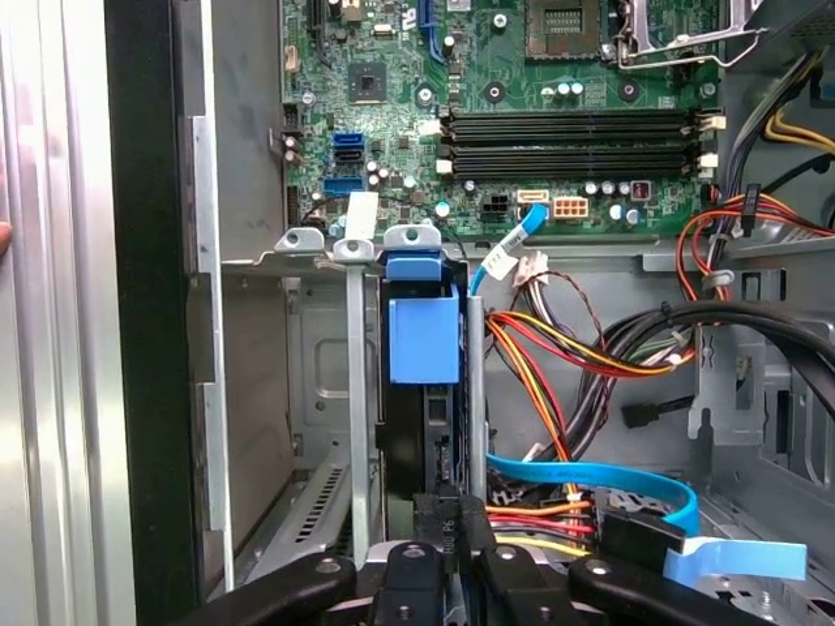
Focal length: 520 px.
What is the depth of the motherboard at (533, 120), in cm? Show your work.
Physical size ≈ 22.9 cm
Edge pixels: (283, 120), (702, 120)
Apparent size = 702 − 283 = 419 px
Depth = focal length × physical size / apparent size = 520 × 22.9 / 419 = 28.4 cm
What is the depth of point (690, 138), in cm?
28.0
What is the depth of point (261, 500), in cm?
24.2
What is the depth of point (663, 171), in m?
0.284
